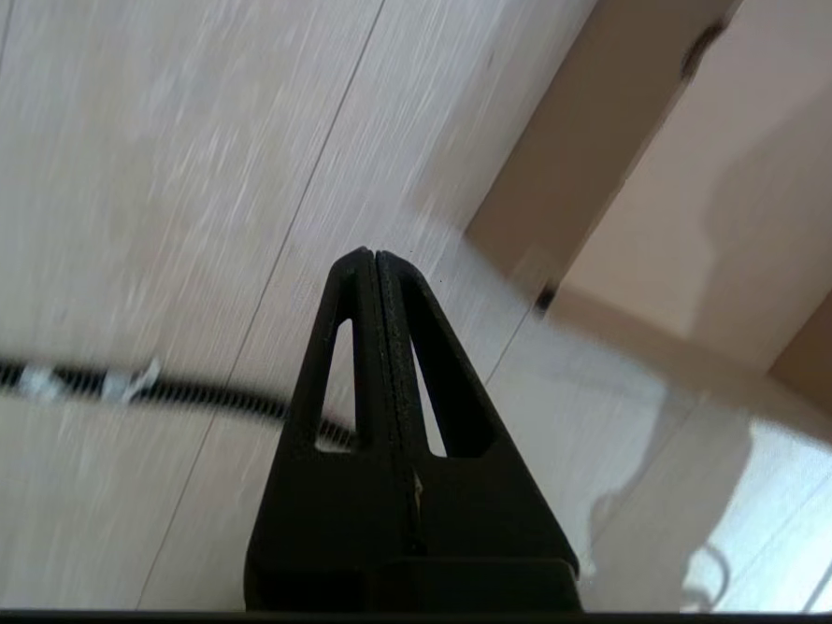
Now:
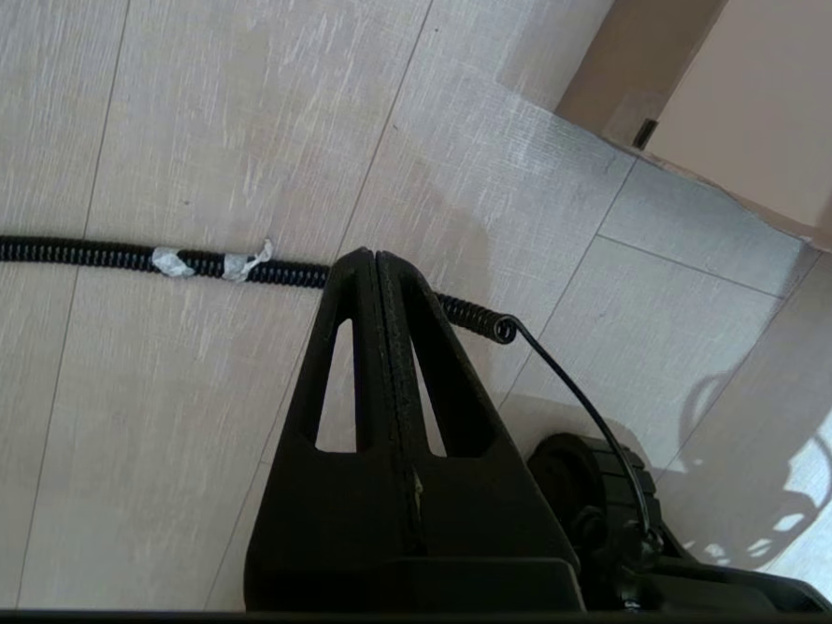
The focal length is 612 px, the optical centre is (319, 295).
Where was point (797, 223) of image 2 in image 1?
[697, 349]
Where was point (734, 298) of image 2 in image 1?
[637, 415]
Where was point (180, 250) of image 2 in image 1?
[57, 365]
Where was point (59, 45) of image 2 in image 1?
out of view
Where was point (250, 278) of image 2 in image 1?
[135, 397]
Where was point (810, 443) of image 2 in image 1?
[704, 549]
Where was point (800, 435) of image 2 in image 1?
[696, 538]
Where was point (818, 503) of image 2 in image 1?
[712, 599]
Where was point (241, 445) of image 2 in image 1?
[128, 560]
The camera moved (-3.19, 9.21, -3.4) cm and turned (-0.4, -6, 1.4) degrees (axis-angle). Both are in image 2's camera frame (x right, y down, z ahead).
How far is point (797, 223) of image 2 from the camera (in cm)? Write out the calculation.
Match in image 1: (697, 349)
Lens distortion: small
With the camera's turn undone = (697, 349) rotated by (0.4, 6, -1.4) degrees = (793, 338)
Parallax in y = 338 − 223 = 115 px
Pixels from centre = 338 − 295 = 43 px
Depth = (focal length × move down − pixels from centre × move ahead) / parallax = (612 × 9.21 − 43 × (-3.4)) / 115 = (5636.52 − (-146.2)) / 115 = 5782.72 / 115 = 50.3 cm
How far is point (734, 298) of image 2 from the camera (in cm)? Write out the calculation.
Match in image 1: (637, 415)
Lens distortion: small
With the camera's turn undone = (637, 415) rotated by (0.4, 6, -1.4) degrees = (726, 409)
Parallax in y = 409 − 298 = 111 px
Pixels from centre = 409 − 295 = 114 px
Depth = (focal length × move down − pixels from centre × move ahead) / parallax = (612 × 9.21 − 114 × (-3.4)) / 111 = (5636.52 − (-387.6)) / 111 = 6024.12 / 111 = 54.3 cm
